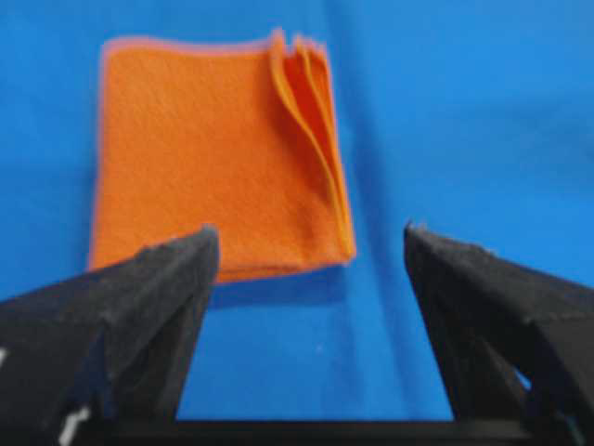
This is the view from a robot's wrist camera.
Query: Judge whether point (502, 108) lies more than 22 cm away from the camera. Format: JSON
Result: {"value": true}
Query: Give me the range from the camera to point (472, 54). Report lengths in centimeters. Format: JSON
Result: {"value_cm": 39.3}
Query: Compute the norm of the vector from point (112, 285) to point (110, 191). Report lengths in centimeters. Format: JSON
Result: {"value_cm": 26.5}
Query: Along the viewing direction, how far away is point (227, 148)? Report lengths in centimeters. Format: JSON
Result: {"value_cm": 35.9}
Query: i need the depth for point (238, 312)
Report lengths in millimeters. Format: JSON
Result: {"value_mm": 331}
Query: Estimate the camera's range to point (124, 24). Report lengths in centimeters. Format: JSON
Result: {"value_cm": 40.3}
